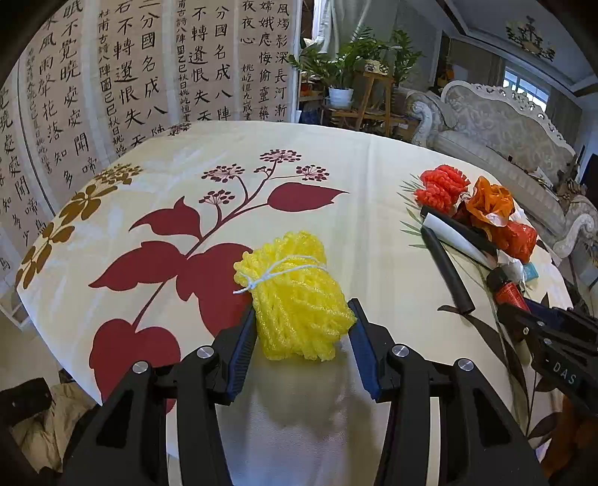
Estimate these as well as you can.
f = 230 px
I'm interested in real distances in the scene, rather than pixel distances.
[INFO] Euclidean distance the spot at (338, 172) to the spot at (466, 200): 16.0 cm
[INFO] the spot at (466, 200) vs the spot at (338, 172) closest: the spot at (466, 200)
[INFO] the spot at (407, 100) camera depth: 140.8 cm
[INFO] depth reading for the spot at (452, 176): 20.4 cm
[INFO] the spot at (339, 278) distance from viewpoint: 16.3 cm
